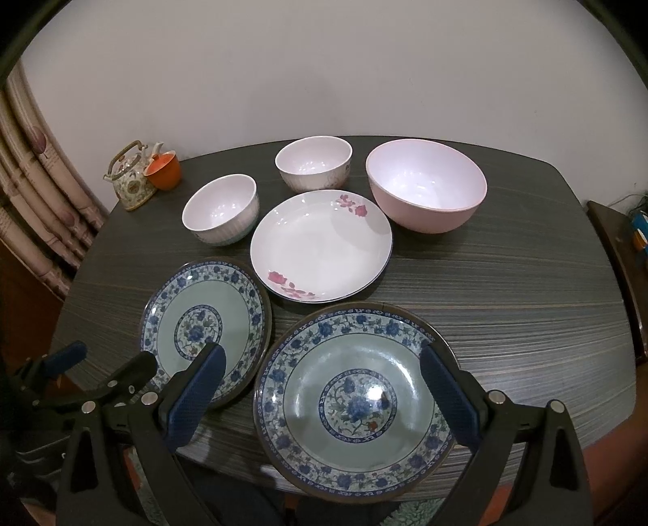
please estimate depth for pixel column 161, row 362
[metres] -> ~0.246 metres
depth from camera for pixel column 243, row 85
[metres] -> ~0.374 metres
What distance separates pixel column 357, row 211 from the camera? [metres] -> ~0.316 metres
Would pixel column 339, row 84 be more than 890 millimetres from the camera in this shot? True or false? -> false
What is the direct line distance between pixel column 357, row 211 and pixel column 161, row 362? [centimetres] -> ~31.4 centimetres
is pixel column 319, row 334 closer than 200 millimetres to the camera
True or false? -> false
